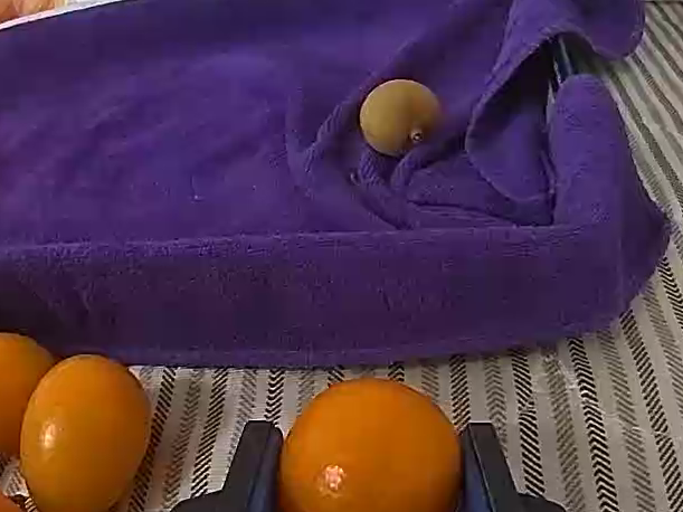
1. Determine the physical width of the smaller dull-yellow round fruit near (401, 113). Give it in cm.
2.8 cm
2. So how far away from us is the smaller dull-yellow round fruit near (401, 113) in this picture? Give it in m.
0.226 m
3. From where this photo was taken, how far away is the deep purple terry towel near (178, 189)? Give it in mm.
245 mm
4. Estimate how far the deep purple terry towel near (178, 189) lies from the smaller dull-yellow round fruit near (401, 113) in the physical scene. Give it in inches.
3.4 in
